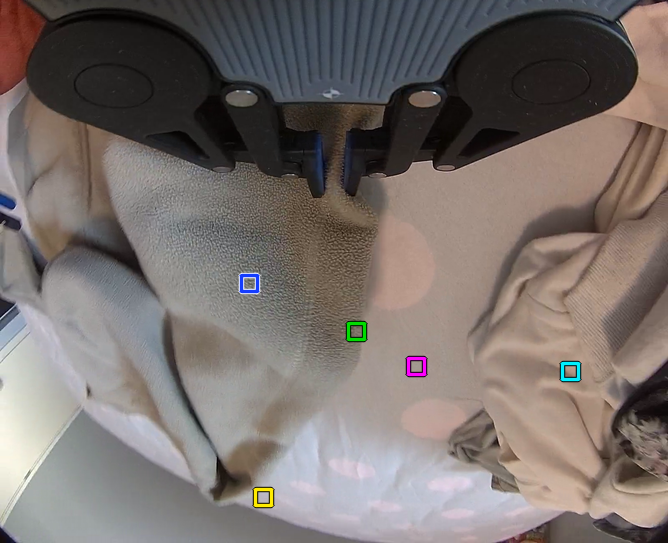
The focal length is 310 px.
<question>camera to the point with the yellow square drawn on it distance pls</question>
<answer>around 61.0 cm</answer>
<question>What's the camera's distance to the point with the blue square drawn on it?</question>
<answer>around 16.2 cm</answer>
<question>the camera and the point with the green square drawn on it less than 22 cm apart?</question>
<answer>yes</answer>
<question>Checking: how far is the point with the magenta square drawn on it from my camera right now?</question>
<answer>around 24.5 cm</answer>
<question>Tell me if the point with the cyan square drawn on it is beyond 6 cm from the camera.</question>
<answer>yes</answer>
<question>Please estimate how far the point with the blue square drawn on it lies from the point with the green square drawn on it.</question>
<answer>around 6.6 cm</answer>
